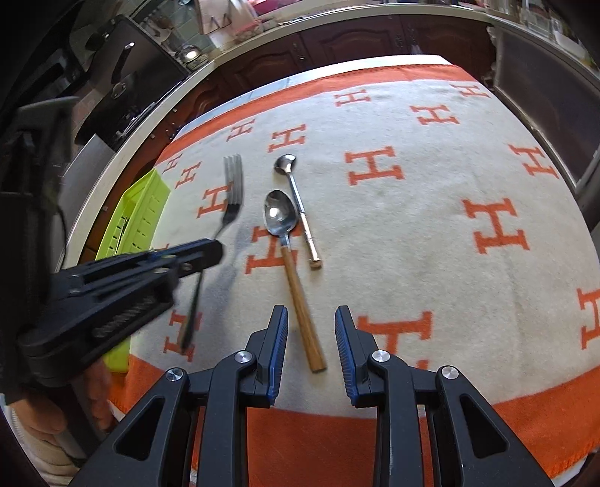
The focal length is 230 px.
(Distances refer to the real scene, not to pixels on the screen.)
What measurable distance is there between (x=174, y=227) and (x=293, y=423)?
259 mm

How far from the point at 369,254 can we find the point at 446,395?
0.358 feet

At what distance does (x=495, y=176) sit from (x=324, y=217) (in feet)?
0.512

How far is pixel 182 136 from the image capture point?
1.409ft

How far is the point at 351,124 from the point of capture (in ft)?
0.739

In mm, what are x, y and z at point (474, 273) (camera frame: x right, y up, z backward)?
(105, -10, -120)

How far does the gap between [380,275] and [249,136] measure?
27.2cm

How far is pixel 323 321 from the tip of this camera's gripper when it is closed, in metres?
0.017

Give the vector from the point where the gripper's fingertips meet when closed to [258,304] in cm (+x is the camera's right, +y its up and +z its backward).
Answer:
(-4.0, 0.1, -3.7)

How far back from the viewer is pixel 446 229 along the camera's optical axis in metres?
0.140

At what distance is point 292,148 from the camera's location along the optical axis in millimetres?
237

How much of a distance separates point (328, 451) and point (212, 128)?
1.666 ft

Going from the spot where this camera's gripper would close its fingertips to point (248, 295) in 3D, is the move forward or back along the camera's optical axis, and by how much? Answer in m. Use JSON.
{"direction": "forward", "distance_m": 0.043}

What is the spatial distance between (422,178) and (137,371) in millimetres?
348

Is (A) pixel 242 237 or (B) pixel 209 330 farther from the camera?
(A) pixel 242 237

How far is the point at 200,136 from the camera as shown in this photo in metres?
0.380

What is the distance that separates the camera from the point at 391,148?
0.189 m

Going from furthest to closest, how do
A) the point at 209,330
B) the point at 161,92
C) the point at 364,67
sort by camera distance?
the point at 161,92
the point at 364,67
the point at 209,330

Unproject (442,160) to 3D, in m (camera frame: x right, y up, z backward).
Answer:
(0.116, 0.085, -0.165)

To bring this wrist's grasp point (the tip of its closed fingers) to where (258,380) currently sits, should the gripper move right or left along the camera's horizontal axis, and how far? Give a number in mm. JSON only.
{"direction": "left", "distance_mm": 19}

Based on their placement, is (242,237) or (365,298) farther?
(242,237)

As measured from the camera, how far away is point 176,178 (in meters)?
0.326

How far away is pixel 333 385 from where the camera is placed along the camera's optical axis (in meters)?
0.123

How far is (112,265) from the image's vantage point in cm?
11.7

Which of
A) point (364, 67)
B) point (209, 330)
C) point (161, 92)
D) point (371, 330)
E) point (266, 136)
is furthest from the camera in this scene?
point (161, 92)

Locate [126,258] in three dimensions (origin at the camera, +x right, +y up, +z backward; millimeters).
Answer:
(-135, -1, -129)
